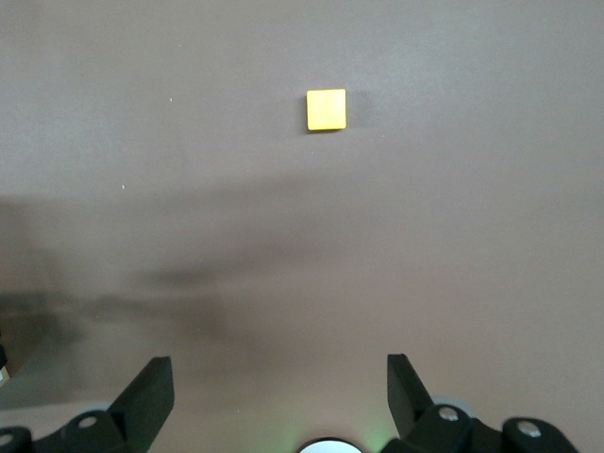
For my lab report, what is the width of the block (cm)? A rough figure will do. 5 centimetres
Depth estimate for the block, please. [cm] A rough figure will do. 49 centimetres
